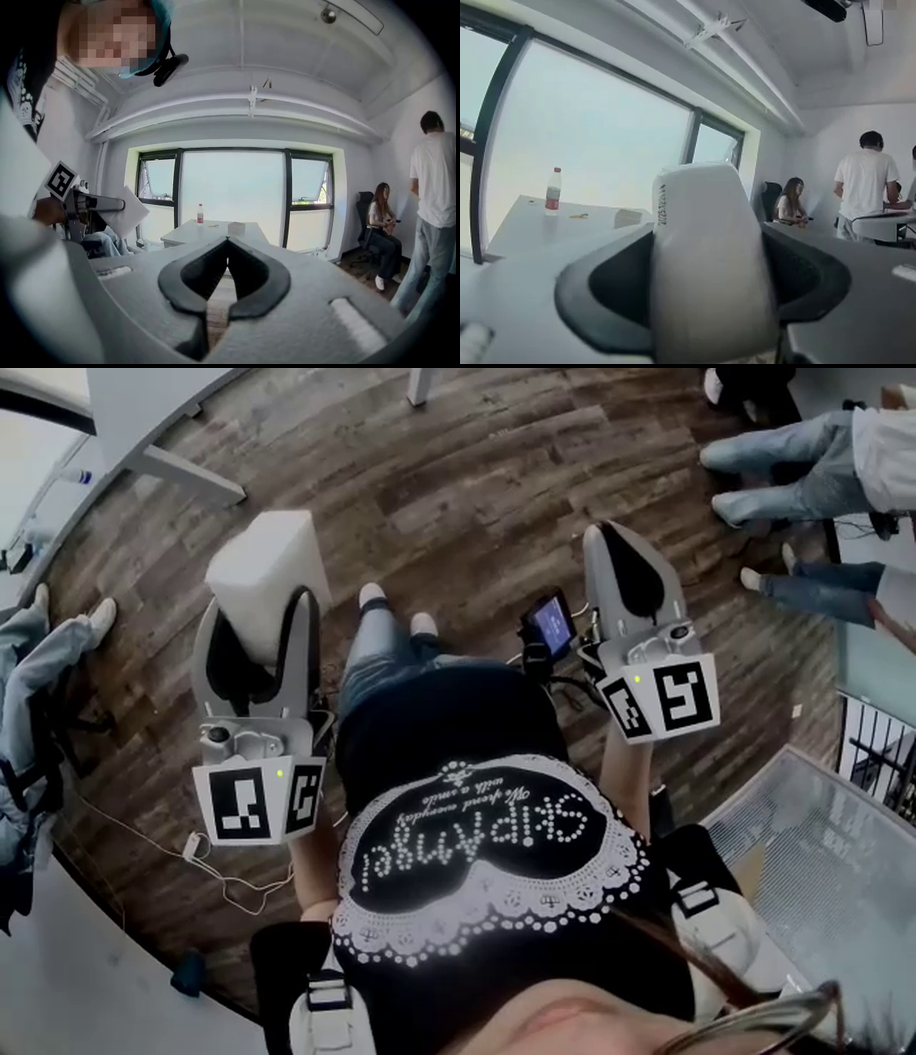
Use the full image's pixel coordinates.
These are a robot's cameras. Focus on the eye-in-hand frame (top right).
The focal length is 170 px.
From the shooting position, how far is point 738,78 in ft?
4.197

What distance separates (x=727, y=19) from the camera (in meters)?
0.663

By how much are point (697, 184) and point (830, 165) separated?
9.614 feet

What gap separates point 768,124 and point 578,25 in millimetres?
2443

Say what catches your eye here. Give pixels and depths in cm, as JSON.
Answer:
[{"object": "packet", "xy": [705, 263], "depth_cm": 9.2}]

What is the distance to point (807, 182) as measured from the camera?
7.724 feet

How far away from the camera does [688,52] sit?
1122 mm

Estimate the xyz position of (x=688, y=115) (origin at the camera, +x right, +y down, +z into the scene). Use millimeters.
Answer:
(-3, -727, 1770)

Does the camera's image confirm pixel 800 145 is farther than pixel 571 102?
Yes

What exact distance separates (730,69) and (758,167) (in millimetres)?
1390

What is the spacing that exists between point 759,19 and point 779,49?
698mm

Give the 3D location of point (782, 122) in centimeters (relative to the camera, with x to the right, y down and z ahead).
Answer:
(132.8, -80.6, 206.5)

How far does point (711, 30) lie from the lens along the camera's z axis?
2.532 ft

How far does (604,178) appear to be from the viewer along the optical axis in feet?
4.535

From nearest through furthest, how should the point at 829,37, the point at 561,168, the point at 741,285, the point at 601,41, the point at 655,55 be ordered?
the point at 741,285, the point at 601,41, the point at 655,55, the point at 561,168, the point at 829,37

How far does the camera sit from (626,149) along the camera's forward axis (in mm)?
1440

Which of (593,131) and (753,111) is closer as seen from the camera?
(593,131)

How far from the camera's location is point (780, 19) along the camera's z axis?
137.0 cm
